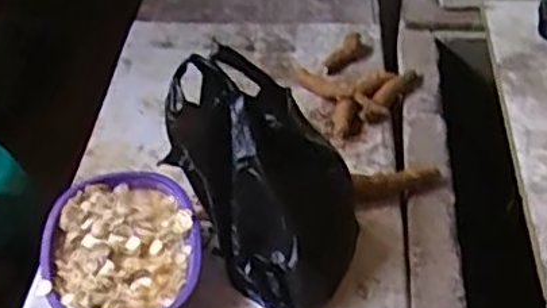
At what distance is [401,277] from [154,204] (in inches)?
14.92

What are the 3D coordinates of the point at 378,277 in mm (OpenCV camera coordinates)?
(153, 179, 1124)

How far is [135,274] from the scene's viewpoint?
1037 millimetres

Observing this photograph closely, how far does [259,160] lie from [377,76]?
56.9 cm

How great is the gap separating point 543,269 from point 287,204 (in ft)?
1.240

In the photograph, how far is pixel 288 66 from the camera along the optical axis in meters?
1.544

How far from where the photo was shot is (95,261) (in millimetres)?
1053

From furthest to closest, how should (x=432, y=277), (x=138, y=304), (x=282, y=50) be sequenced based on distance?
(x=282, y=50), (x=432, y=277), (x=138, y=304)

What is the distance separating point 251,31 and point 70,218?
0.707m

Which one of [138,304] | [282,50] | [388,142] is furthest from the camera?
[282,50]

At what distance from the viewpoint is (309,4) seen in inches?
68.95

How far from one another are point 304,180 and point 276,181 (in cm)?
4.3

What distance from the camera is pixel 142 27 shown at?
5.486 feet

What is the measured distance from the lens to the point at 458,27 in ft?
5.463

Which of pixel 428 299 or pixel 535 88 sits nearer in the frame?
pixel 428 299

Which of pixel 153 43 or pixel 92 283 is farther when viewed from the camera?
pixel 153 43

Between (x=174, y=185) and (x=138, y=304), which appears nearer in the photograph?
(x=138, y=304)

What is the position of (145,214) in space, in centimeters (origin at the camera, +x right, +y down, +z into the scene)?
(-18.9, 8.8, 113.5)

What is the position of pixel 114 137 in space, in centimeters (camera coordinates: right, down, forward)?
(-28.7, -3.0, 139.5)

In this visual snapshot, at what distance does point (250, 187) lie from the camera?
100.8cm

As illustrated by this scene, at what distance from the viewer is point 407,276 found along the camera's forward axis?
1136 mm

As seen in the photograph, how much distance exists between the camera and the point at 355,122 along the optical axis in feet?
4.579

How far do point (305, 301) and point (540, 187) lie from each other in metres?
0.454
